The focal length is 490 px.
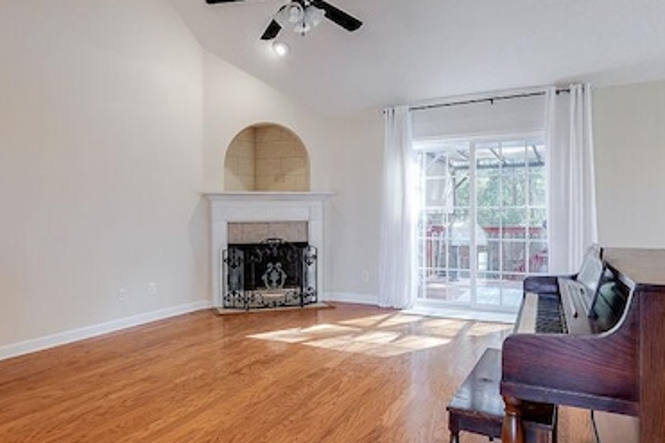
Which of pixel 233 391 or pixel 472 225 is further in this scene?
pixel 472 225

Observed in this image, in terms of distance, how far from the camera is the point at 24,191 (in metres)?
3.87

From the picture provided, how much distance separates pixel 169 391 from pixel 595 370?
2.62 metres

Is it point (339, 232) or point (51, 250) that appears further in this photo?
point (339, 232)

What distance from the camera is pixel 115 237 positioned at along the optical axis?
4.70 meters

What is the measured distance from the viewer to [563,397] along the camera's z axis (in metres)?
1.34

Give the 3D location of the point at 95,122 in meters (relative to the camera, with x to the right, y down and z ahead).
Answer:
(-2.24, -0.93, 4.47)

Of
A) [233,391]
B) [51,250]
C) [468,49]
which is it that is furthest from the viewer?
[468,49]

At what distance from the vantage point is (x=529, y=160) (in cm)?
555

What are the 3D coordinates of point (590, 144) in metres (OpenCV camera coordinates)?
(2.56, -0.77, 5.05)

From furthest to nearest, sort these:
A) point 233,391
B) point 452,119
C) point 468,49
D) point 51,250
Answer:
point 452,119, point 468,49, point 51,250, point 233,391

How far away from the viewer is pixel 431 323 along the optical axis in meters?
5.21

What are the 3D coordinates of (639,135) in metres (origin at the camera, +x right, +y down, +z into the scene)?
(3.01, -0.85, 5.03)

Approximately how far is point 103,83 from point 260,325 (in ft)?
9.35

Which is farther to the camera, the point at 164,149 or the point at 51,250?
the point at 164,149

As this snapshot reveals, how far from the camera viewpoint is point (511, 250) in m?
5.66

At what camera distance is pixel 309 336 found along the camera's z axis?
4.65 meters

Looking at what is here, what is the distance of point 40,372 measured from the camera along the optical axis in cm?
343

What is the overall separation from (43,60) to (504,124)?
463 centimetres

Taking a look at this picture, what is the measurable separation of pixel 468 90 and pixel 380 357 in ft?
10.6

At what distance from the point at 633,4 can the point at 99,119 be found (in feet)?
15.5

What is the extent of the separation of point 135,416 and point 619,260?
99.5 inches

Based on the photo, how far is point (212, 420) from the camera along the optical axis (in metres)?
2.70
